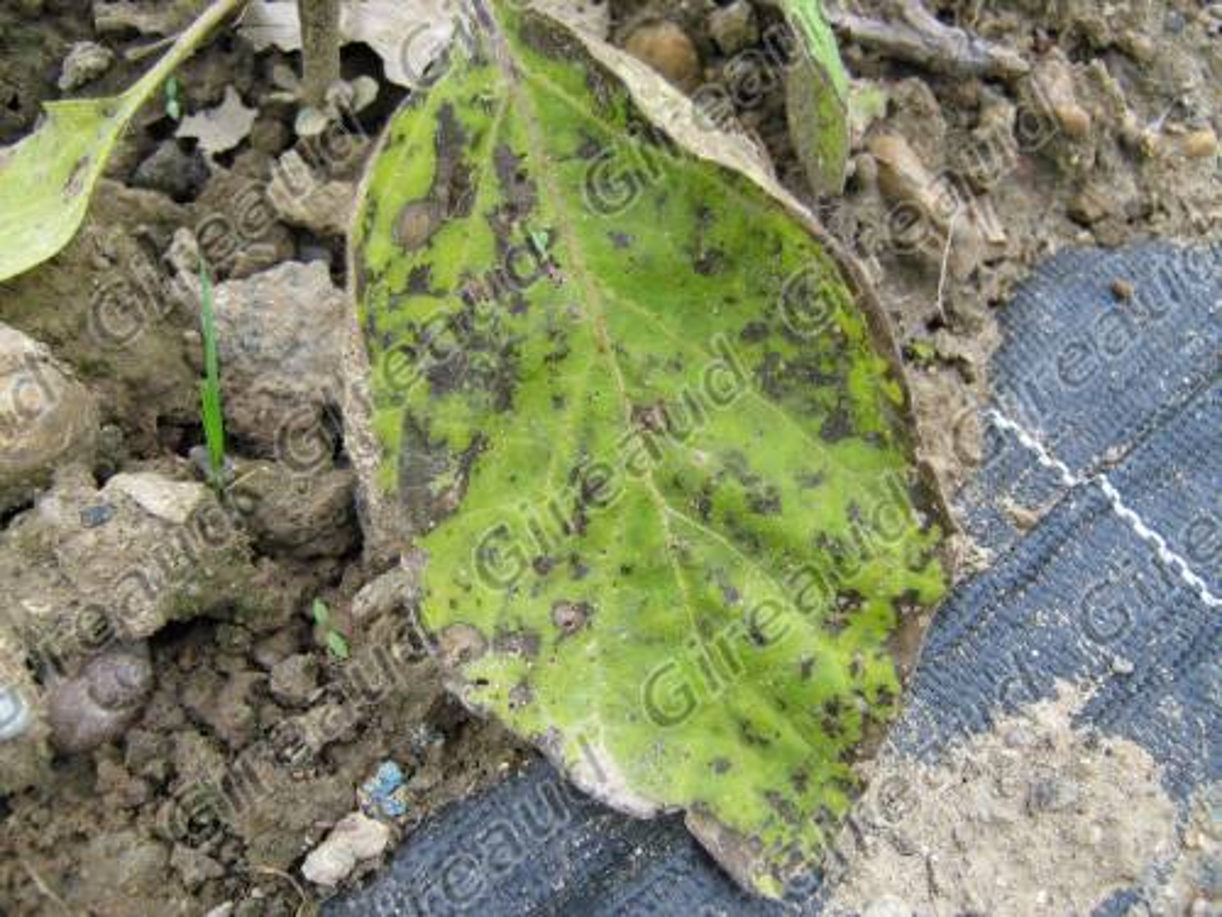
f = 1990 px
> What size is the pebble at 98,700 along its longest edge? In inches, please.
0.9 inches.
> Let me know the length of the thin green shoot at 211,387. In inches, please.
1.8 inches.
